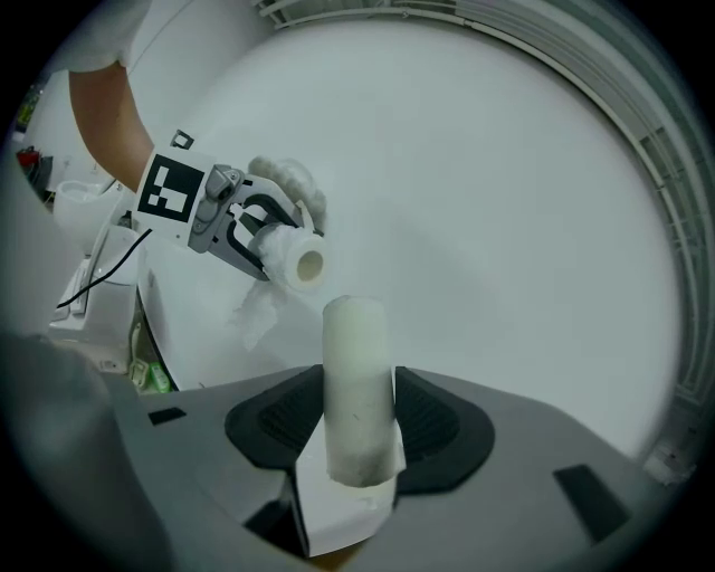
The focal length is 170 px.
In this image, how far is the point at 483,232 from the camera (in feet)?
0.901

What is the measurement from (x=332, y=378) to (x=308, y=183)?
0.318 meters

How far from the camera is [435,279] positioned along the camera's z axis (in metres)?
0.295

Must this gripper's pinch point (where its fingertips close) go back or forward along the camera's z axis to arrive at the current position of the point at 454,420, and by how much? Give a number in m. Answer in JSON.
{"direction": "back", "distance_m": 0.057}

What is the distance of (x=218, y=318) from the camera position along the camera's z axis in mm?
413

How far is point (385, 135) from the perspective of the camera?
0.320m

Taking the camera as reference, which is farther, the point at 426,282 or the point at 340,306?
the point at 426,282

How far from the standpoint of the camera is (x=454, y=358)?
0.918 feet

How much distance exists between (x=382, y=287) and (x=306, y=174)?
263 mm

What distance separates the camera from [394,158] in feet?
1.035

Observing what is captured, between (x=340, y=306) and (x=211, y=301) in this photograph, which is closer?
(x=340, y=306)

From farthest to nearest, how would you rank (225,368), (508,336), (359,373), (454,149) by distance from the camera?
(225,368), (454,149), (508,336), (359,373)

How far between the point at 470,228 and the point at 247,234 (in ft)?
1.726

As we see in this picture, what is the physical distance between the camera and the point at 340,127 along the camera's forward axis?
0.345m

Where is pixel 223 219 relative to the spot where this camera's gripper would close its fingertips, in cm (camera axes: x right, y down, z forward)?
(-14.9, -12.6, 5.1)

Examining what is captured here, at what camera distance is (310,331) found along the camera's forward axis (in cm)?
34.6

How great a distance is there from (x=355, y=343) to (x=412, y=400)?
4.8 cm

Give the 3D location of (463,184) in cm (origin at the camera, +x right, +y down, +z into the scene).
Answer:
(21.3, -20.0, 28.4)

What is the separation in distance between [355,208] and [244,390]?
0.342 metres

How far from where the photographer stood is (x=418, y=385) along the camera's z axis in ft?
0.257

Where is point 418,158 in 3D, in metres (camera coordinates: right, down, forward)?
(0.129, -0.270, 0.304)

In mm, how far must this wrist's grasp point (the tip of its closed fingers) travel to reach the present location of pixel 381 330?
31

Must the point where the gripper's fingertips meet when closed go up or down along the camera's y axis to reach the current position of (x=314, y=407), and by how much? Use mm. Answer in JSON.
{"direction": "down", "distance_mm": 27}

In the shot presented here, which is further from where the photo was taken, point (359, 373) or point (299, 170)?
point (299, 170)

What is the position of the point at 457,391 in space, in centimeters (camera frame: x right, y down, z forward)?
(4.6, 5.1, 6.4)

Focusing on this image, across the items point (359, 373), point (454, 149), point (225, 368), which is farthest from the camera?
point (225, 368)

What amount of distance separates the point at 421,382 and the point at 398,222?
0.955 feet
